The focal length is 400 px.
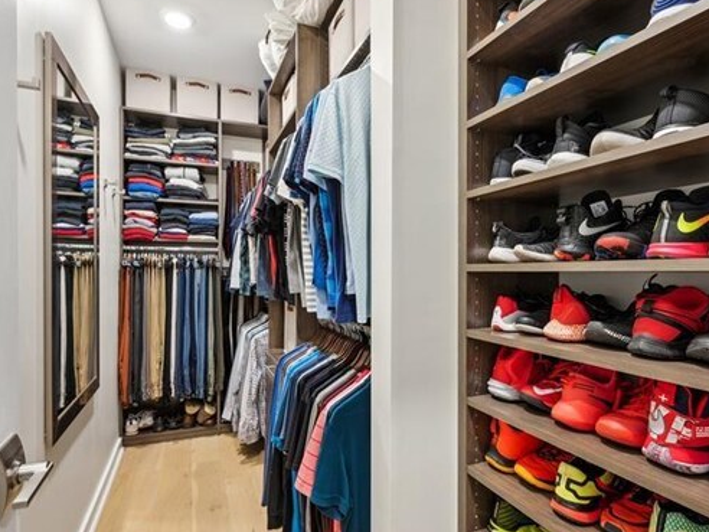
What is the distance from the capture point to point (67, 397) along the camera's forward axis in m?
1.53

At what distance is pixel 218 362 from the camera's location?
10.2 ft

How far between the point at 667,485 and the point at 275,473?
4.21 feet

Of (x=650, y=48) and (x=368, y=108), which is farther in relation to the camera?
(x=368, y=108)

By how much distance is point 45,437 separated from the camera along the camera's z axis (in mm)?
1304

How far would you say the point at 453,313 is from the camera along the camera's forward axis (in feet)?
3.59

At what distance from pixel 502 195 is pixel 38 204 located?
1.41 m

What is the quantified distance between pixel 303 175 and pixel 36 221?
0.86 metres

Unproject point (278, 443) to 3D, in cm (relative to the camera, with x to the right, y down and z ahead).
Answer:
(-27, 64, 148)

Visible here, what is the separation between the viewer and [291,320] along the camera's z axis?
2.22m

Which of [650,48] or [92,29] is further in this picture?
[92,29]

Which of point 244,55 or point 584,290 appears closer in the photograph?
point 584,290

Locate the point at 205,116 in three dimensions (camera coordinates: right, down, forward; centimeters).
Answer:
(-115, -116, 314)

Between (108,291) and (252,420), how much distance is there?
1.18 meters

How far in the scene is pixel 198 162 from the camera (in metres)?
3.14

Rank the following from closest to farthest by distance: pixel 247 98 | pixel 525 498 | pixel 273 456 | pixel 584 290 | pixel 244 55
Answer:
pixel 525 498 → pixel 584 290 → pixel 273 456 → pixel 244 55 → pixel 247 98

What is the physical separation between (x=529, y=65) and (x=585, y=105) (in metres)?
0.24

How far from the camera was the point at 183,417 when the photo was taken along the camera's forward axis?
124 inches

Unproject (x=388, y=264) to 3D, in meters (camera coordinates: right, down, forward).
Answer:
(0.09, 0.00, 1.00)

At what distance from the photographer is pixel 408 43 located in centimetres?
102

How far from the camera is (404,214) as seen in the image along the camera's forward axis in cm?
102

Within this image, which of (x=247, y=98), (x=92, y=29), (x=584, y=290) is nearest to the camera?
(x=584, y=290)

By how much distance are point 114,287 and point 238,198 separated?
43.5 inches
